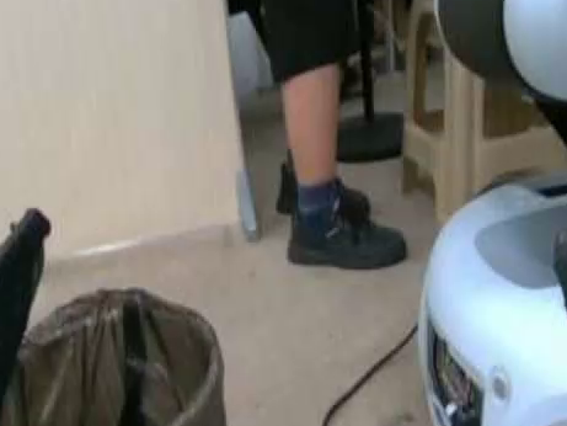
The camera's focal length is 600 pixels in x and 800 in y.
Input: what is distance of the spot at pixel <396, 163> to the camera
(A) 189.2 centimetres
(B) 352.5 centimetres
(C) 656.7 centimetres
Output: A
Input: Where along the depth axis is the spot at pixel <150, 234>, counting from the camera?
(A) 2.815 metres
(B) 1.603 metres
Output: B
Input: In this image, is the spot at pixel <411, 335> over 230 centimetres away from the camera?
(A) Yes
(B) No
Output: B
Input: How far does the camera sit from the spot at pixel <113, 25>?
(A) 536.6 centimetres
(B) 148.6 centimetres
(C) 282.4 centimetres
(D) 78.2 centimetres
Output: B
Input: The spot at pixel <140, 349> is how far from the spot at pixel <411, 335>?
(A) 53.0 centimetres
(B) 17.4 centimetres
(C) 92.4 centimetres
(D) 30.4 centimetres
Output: A
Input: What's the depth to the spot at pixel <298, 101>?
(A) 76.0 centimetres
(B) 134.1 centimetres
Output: B
